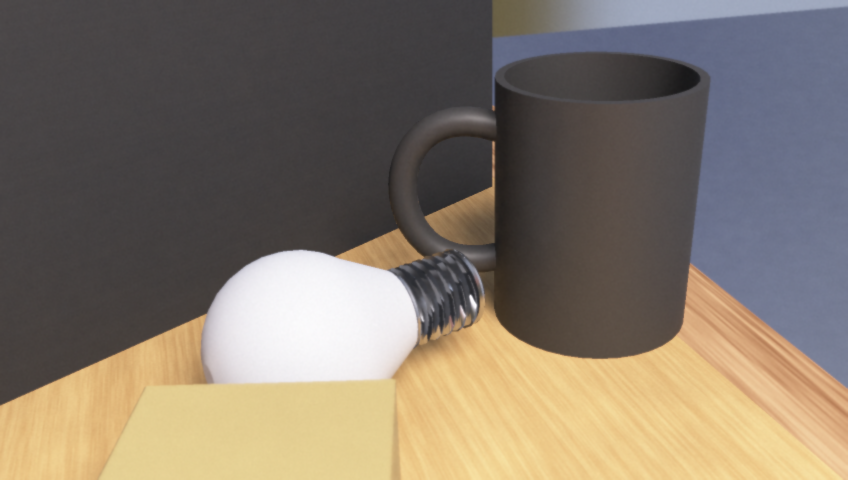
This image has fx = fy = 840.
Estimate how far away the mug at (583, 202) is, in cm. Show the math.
Actual size ≈ 10.1 cm
Edge pixels: (388, 180), (694, 215)
Size in pixels = √((694 - 388)² + (215 - 180)²) = 308 px
Distance from the camera = focal length · actual size / size in pixels = 840 · 10.1 / 308 = 27.5 cm
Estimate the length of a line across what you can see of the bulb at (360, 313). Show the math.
Actual size ≈ 8.5 cm
Edge pixels: (206, 318), (483, 310)
Size in pixels = √((483 - 206)² + (318 - 310)²) = 277 px
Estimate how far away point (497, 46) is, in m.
4.773
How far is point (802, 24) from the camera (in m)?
5.047
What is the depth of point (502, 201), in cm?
27.8
